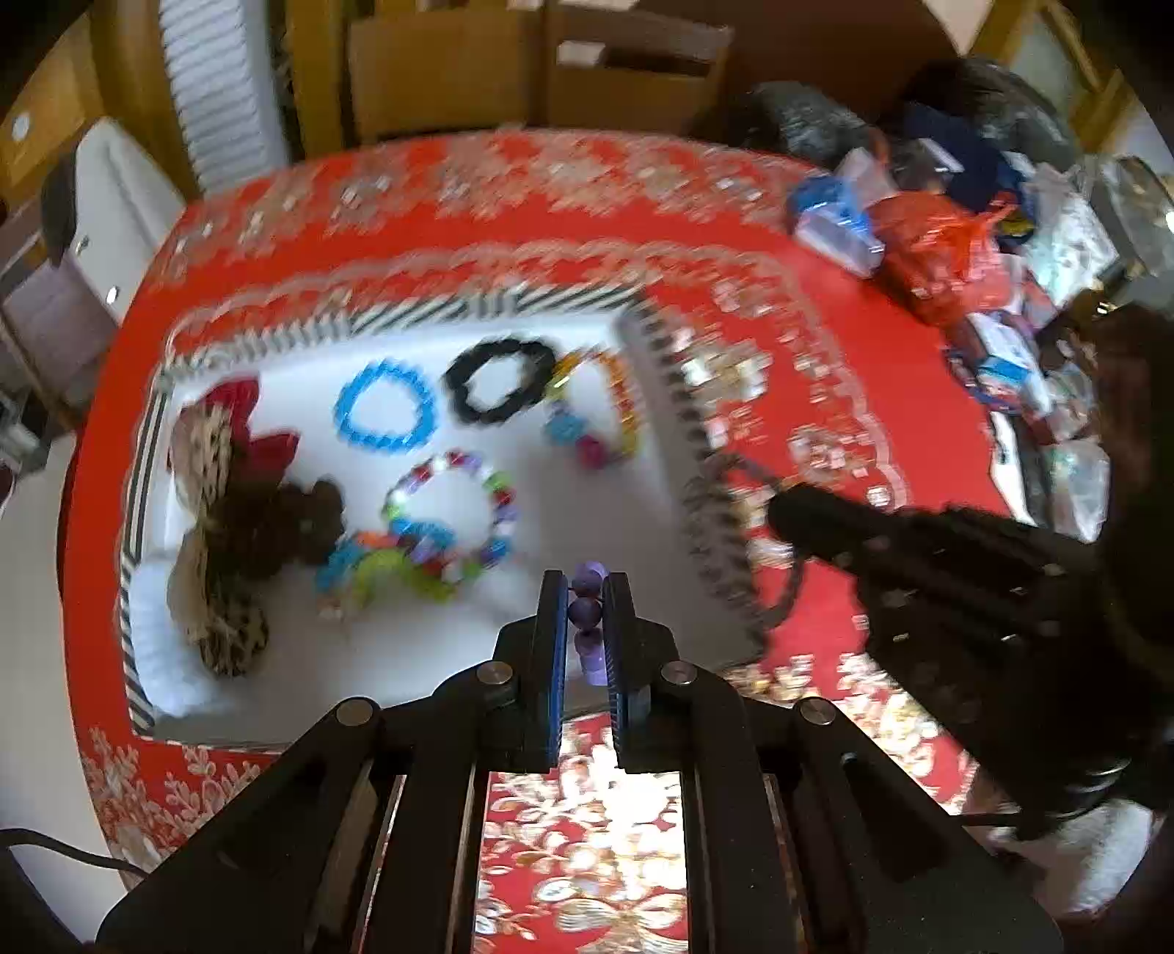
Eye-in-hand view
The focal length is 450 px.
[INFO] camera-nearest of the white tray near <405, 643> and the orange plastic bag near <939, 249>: The white tray.
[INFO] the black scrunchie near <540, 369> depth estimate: 257 mm.
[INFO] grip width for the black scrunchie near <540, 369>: 66 mm.
